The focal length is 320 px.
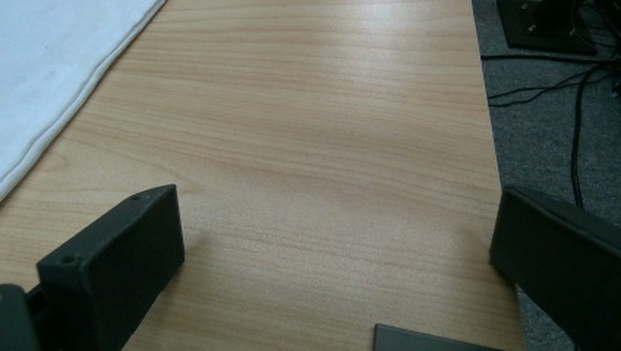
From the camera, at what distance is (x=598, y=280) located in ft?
0.196

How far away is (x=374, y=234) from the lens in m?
0.105

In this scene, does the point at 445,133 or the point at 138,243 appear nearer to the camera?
the point at 138,243

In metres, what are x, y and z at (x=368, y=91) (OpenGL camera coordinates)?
(0.025, 0.036, -0.136)

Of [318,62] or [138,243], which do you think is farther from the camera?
[318,62]

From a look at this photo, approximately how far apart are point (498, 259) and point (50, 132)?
166 millimetres

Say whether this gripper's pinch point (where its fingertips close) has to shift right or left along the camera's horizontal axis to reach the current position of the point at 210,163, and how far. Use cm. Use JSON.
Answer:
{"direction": "left", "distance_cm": 4.6}

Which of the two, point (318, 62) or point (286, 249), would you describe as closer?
point (286, 249)

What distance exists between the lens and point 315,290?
0.318 feet

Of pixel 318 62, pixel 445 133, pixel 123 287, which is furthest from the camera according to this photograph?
pixel 318 62

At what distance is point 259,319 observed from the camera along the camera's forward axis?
0.093m

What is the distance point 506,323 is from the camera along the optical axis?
9.2cm

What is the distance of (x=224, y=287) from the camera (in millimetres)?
98

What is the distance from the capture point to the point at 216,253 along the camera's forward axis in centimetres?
10.3

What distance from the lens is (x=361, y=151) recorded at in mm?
121

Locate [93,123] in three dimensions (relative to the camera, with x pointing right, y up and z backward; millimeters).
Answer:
(-88, 21, -128)

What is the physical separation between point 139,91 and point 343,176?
0.095 metres

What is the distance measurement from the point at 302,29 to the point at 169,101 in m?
0.072

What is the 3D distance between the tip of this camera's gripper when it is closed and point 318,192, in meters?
0.006

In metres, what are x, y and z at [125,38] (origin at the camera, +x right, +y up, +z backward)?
(-0.088, 0.065, -0.150)

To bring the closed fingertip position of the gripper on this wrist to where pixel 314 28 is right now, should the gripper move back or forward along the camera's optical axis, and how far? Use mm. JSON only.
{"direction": "forward", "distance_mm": 44}

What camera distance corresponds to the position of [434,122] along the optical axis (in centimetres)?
12.7

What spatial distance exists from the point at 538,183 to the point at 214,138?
1.046 m

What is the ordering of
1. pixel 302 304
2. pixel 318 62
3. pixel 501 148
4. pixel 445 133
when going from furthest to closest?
pixel 501 148 > pixel 318 62 > pixel 445 133 > pixel 302 304

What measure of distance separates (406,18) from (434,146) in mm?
79

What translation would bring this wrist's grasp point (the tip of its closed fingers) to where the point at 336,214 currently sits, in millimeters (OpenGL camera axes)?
(0, -7, 4)

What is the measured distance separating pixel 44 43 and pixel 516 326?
220mm
